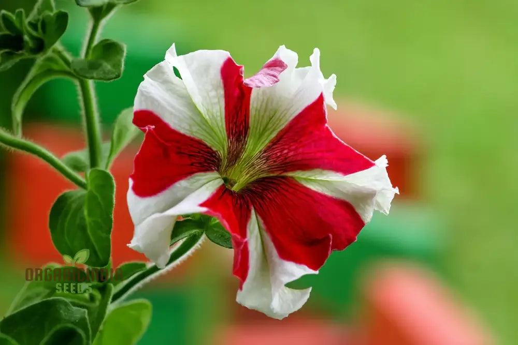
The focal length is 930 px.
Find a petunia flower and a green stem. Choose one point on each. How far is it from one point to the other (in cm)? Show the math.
Petunia flower: at (249, 169), depth ≈ 27.1 cm
Green stem: at (91, 104), depth ≈ 30.5 cm
Offset in the image plane ≈ 5.6 cm
Depth offset = 30.5 − 27.1 = 3.4 cm
Distance = √(offset in the image plane² + depth offset²) = √(5.6² + 3.4²) = 6.6 cm
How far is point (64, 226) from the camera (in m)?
0.29
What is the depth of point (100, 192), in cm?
28.3
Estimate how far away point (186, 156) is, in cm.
24.9
